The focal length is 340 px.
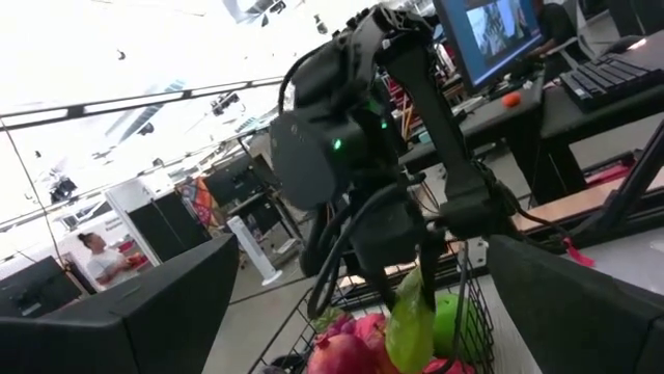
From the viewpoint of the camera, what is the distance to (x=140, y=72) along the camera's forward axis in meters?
3.40

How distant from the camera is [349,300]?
693 millimetres

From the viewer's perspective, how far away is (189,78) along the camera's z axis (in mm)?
3807

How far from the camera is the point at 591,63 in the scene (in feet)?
3.27

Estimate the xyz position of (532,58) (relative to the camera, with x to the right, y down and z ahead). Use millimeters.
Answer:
(664, -440, 1118)

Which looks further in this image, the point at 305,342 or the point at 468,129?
the point at 468,129

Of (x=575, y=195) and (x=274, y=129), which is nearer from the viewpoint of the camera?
(x=274, y=129)

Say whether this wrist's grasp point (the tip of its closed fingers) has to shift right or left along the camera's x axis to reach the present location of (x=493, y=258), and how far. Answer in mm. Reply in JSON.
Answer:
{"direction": "right", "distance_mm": 40}

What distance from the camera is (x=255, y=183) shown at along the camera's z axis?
409.6 centimetres

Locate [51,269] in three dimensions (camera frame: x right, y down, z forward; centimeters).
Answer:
(-220.1, 61.6, 257.9)

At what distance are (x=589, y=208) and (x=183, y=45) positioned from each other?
3962 mm

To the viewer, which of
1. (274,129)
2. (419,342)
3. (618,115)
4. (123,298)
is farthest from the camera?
(618,115)

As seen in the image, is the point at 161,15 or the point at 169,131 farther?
the point at 169,131

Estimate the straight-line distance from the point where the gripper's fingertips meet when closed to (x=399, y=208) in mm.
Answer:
171

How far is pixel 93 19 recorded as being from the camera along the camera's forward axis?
112.31 inches

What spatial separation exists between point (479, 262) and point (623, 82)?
0.54 meters

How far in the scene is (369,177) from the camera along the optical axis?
29.2cm

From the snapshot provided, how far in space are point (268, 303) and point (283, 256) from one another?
3.214 ft

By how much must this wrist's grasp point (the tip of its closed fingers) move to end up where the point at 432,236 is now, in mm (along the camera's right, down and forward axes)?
(80, 24, 202)

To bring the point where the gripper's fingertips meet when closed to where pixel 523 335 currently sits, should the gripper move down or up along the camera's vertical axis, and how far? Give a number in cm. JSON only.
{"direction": "down", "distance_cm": 2.0}

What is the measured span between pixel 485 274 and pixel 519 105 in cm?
51.0

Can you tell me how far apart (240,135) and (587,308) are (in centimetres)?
515.7

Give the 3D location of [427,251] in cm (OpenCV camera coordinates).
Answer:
(8.6, 5.7, 31.1)

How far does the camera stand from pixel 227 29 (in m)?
3.87

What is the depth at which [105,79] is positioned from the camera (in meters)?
3.19

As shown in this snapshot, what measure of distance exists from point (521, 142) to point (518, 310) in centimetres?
88.0

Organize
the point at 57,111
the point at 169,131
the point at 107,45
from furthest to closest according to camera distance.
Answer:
the point at 169,131 → the point at 107,45 → the point at 57,111
